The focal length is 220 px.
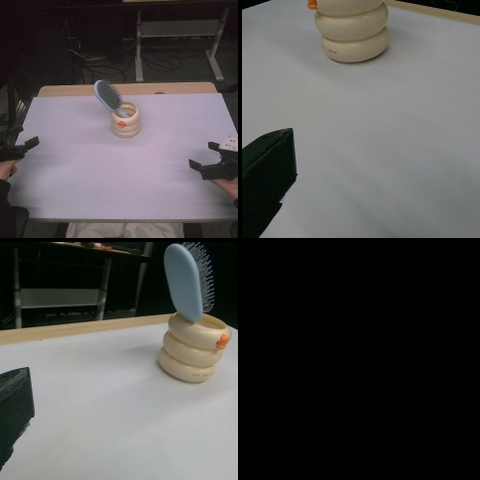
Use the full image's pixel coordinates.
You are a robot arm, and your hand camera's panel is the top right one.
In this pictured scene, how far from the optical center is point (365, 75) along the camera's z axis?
0.944 ft

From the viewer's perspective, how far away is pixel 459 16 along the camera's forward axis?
1.434 feet

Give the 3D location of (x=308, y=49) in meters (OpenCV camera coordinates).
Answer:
(-0.087, -0.115, 0.363)

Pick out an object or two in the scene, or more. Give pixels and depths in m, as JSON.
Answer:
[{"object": "holder", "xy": [353, 31], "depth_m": 0.273}]

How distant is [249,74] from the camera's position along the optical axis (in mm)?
325

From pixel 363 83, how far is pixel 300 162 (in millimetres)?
126

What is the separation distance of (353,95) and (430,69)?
0.11 m

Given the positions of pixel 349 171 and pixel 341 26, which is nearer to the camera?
pixel 349 171

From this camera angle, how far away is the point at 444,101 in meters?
0.23

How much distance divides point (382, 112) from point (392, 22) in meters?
0.25

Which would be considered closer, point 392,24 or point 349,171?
point 349,171

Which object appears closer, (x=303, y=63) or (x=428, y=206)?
(x=428, y=206)

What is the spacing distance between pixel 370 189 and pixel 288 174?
4.00 inches

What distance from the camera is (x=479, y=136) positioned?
0.19 m

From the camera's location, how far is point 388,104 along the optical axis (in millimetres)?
242

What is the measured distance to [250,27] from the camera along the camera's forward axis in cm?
46.4

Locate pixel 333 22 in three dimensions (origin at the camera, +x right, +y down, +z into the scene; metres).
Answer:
(-0.033, -0.120, 0.270)

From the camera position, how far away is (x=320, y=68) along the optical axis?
315 mm
